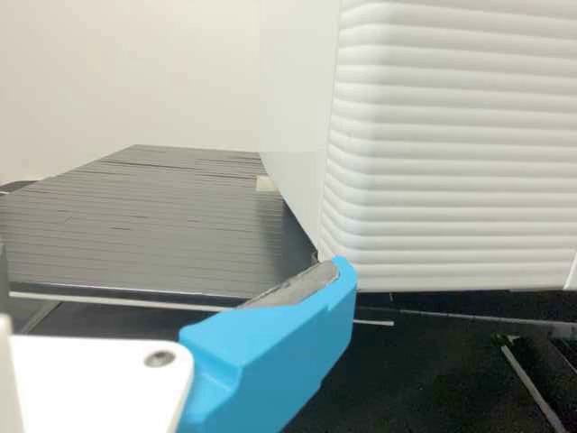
### Find the distance between the spot at pixel column 396, row 70 and the spot at pixel column 61, row 293. Answer in inches. Digits only.
10.3

### If I'm looking through this camera, how far away is the spot at pixel column 61, row 293 in inches? Digits only.
11.4

### So how far away from us is the spot at pixel column 396, row 70 in this picture in inches? Digits only.
7.1

### is the spot at pixel column 383, row 82 behind the spot at pixel column 151, row 139 depth-wise
(yes/no)
No

### The spot at pixel column 29, row 272 or the spot at pixel column 99, row 100: which one is farther away from the camera?
spot at pixel column 99, row 100

### What's the range from the camera to the spot at pixel column 332, row 175 in inches? Digits only.
8.6

